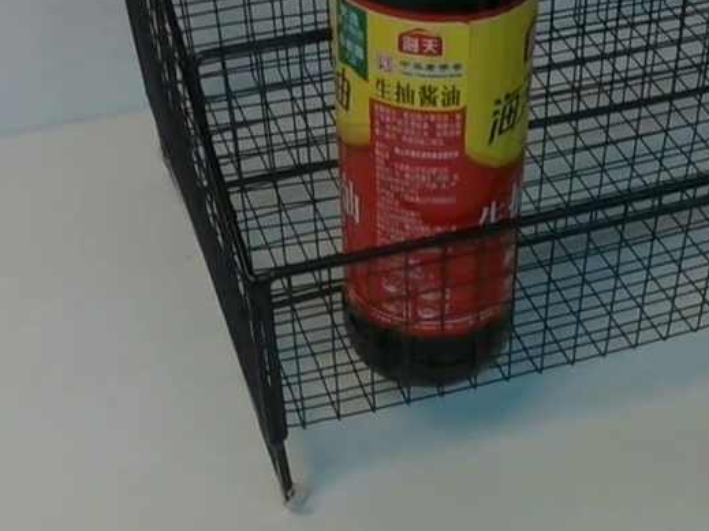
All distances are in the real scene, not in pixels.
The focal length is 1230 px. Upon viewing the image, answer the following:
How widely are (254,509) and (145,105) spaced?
0.275 metres

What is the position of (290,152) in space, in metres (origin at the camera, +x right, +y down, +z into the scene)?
(-0.032, -0.056, 0.628)

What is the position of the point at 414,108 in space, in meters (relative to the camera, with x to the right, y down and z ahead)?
(0.018, -0.046, 0.370)

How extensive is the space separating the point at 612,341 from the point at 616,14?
9.58 inches

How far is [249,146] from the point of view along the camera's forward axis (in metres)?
0.634

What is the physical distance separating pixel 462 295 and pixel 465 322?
0.041ft

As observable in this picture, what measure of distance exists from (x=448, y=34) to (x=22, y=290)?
28.3cm

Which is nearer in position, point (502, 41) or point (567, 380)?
point (502, 41)

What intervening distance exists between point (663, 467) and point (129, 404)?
216 mm

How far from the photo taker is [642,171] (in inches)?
24.53

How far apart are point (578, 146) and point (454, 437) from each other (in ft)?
0.707

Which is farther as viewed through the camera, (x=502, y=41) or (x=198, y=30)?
(x=198, y=30)

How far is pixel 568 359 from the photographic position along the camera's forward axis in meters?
0.518

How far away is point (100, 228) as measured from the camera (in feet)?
1.953

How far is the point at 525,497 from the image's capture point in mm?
463

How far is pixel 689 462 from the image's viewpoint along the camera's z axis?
47.4 centimetres

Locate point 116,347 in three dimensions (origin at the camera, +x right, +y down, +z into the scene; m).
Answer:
(-0.100, 0.035, 0.533)

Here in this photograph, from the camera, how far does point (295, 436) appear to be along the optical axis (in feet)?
1.607

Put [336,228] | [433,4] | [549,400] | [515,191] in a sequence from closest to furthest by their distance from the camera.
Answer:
[433,4], [515,191], [549,400], [336,228]

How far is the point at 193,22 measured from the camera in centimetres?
62.1

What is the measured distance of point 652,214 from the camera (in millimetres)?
529

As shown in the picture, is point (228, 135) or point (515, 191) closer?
point (515, 191)

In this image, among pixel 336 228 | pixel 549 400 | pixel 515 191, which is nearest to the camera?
pixel 515 191
